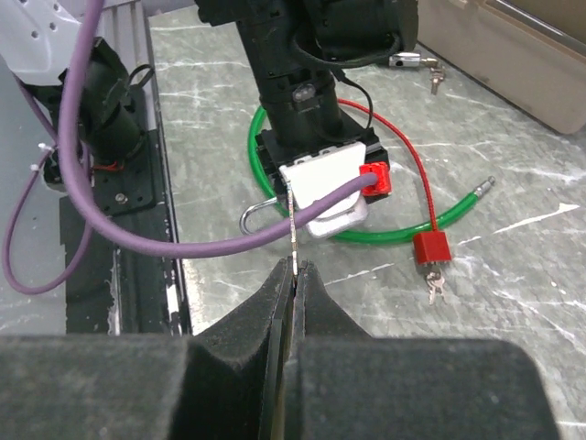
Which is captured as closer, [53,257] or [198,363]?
[198,363]

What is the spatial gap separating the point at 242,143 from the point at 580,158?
0.40 m

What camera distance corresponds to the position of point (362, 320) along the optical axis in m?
0.39

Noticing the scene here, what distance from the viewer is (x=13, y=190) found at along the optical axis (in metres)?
0.51

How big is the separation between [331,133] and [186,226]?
0.23m

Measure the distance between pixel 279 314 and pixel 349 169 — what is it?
0.621 ft

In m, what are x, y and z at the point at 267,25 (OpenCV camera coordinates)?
(-0.015, -0.120, 0.245)

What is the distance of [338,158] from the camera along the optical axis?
0.28m

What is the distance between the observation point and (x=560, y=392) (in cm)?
34.1

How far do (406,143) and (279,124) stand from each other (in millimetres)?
219

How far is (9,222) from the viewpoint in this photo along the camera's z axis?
0.49 meters

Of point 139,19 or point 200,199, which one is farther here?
point 139,19

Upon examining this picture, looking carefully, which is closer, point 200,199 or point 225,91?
point 200,199

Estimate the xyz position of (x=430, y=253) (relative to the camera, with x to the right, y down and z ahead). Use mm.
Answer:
(136, 33, 386)

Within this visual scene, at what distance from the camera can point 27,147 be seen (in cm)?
54.1

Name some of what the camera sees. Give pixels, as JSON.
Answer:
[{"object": "single key", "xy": [294, 225]}]

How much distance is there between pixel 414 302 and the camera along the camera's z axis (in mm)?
392

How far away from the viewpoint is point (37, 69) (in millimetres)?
363
